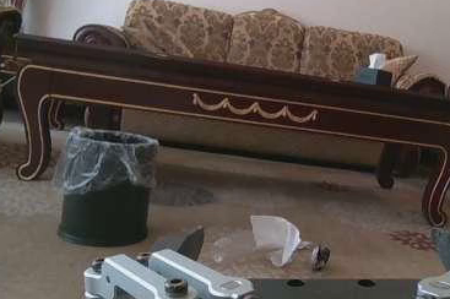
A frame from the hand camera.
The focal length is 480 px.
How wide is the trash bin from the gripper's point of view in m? 0.223
